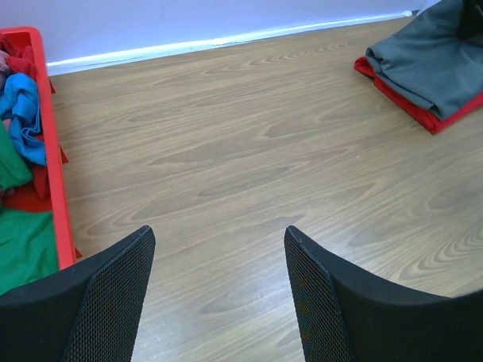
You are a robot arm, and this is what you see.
1. quick check: the cloth at pixel (x=16, y=103) left or right of the tool tip
1) left 2) right
1
2. Estimate the distance between the camera and the cloth at pixel (x=16, y=103).
1) 14.7 inches 2) 5.8 inches 3) 9.2 inches
1
